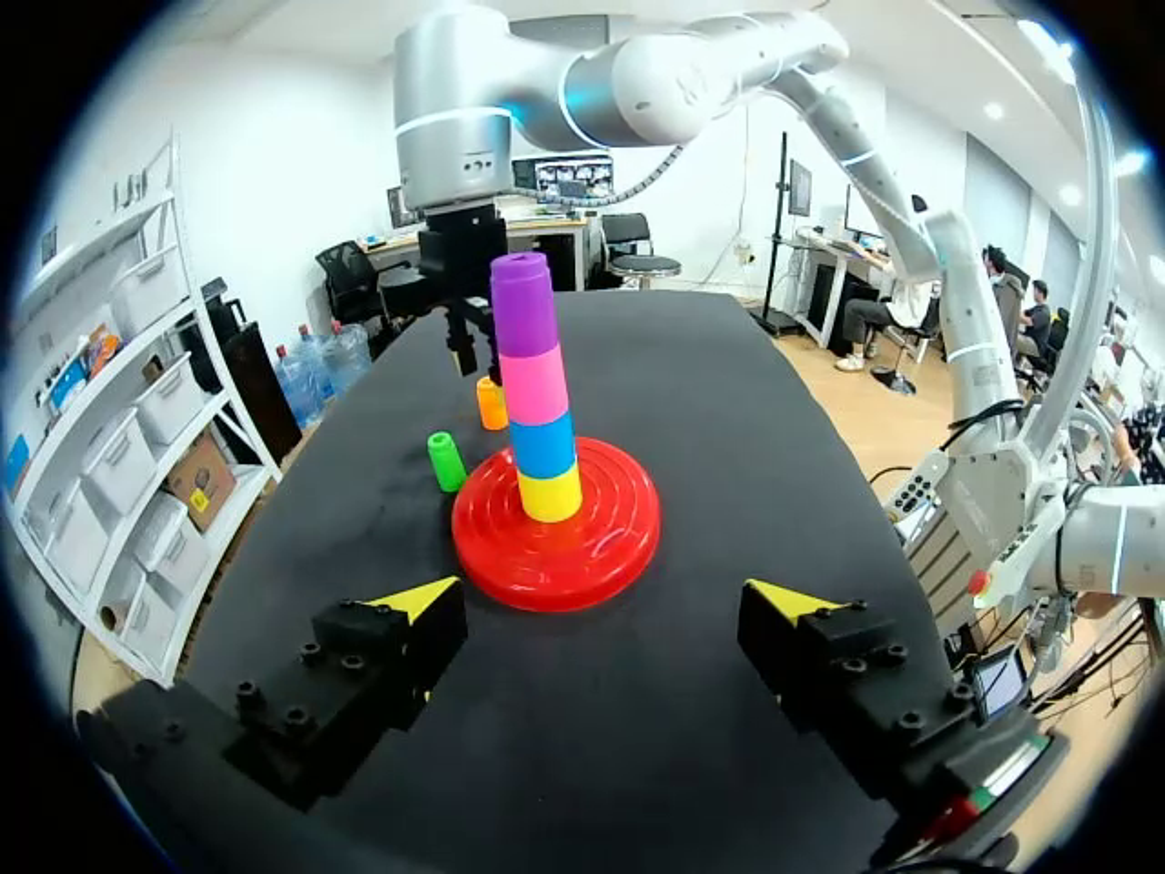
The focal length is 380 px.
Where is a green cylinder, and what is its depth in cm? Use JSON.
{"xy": [443, 450], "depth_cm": 31.7}
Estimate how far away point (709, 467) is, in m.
0.36
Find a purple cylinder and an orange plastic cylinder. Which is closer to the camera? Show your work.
Purple cylinder: at (523, 319), depth ≈ 19.4 cm
Orange plastic cylinder: at (492, 399), depth ≈ 39.8 cm
Compare the depths: 19.4 < 39.8
Closer: purple cylinder
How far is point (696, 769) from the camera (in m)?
0.16
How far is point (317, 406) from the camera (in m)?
1.50
